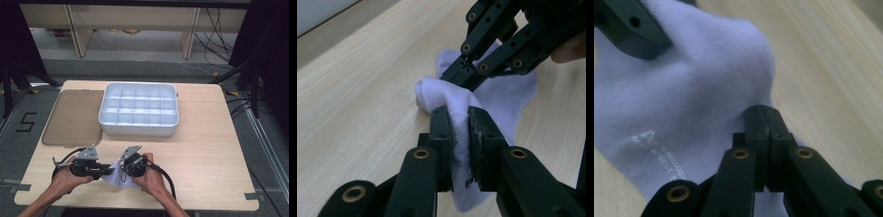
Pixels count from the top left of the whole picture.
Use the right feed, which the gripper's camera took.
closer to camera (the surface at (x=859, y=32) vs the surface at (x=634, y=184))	surface at (x=634, y=184)
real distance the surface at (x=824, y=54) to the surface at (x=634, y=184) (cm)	14.0
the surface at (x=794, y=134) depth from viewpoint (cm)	11.5
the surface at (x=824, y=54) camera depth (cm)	13.6
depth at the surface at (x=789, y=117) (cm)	11.9
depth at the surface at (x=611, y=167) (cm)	10.9
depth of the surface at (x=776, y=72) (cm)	13.0
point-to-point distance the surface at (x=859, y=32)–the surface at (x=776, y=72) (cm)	7.2
